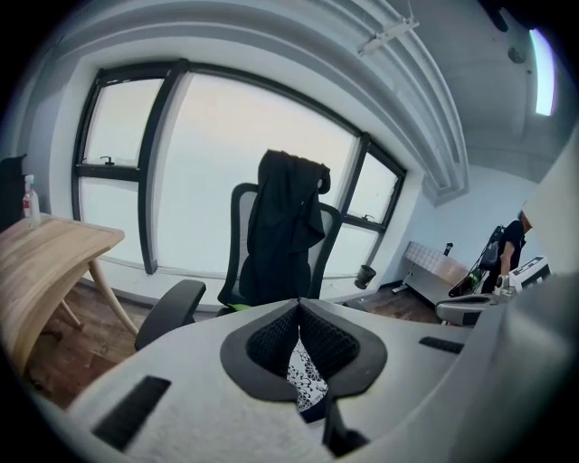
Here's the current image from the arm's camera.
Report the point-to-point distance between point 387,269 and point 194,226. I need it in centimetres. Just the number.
222.5

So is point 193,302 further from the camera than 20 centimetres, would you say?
yes

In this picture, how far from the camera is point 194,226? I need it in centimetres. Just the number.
94.3

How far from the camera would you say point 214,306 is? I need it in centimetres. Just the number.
86.1

